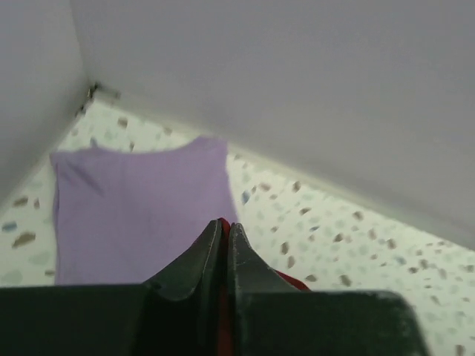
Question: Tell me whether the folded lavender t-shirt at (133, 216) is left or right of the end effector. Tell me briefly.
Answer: Looks like left.

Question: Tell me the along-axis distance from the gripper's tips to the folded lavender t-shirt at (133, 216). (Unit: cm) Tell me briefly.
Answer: 14.5 centimeters from the fingertips.

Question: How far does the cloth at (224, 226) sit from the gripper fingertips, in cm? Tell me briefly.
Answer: About 1.6 centimeters straight-line.

